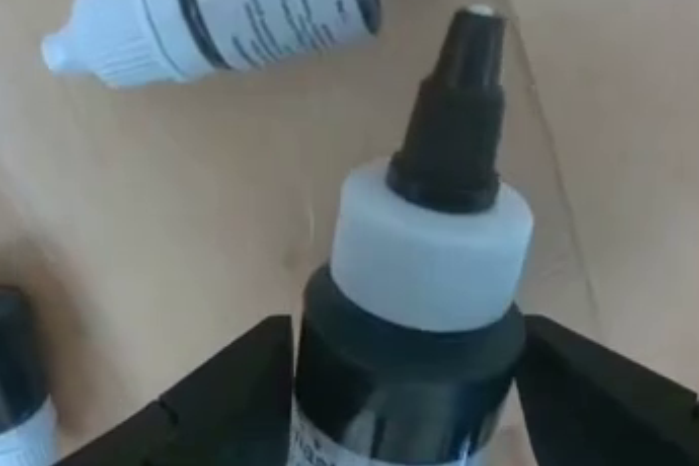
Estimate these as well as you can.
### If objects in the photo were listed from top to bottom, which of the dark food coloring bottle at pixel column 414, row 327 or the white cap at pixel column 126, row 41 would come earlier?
The white cap

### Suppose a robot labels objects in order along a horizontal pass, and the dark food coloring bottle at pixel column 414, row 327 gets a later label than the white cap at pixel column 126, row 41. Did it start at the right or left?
Left

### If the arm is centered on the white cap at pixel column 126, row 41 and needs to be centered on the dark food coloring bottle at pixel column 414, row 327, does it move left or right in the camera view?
Right

